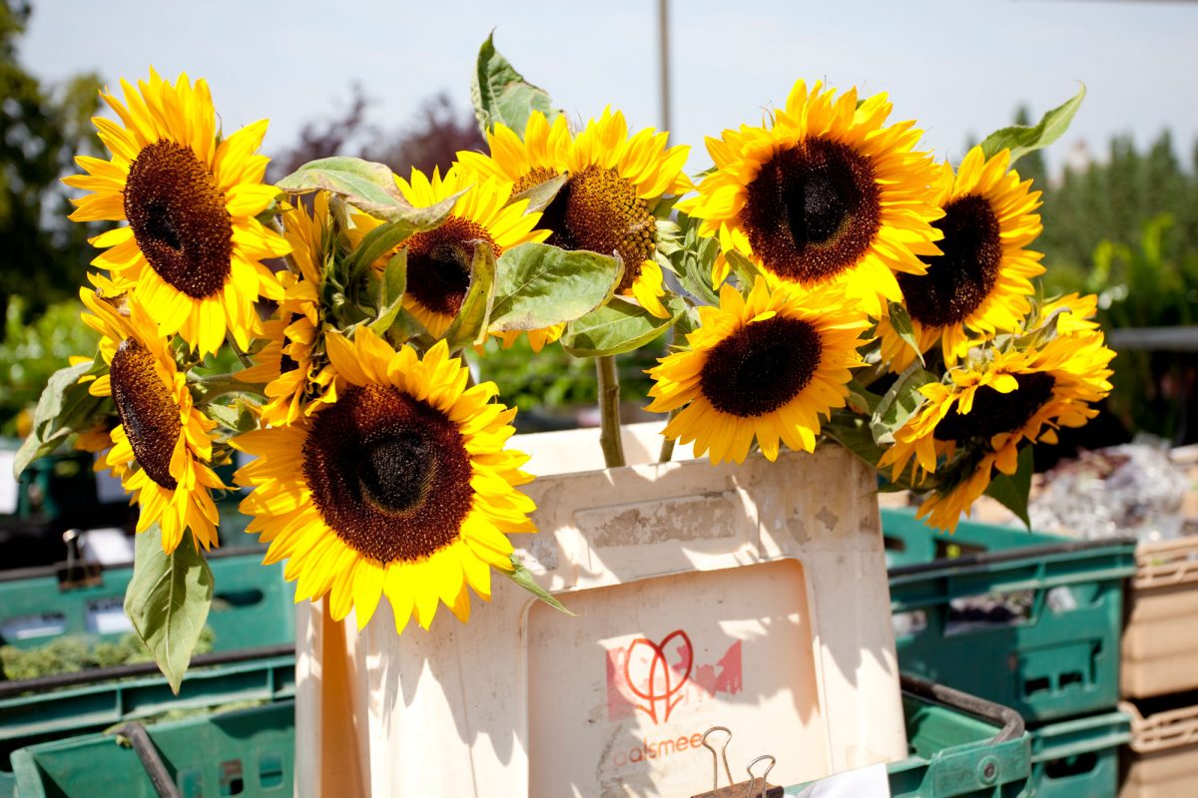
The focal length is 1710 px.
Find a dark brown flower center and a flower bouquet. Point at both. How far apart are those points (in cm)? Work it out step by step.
Dark brown flower center: pixel (388, 474), depth ≈ 86.1 cm
Flower bouquet: pixel (570, 265), depth ≈ 87.7 cm
Gap in the image plane ≈ 14.0 cm
Depth gap = 87.7 - 86.1 = 1.6 cm
Straight-line distance = √(gap in the image plane² + depth gap²) = √(14.0² + 1.6²) = 14.1 cm
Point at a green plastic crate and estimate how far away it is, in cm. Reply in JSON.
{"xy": [1028, 641], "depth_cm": 135.2}
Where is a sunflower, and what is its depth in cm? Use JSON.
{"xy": [389, 486], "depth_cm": 86.3}
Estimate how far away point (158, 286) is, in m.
0.85
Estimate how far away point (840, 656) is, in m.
1.01
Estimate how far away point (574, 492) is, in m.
0.94
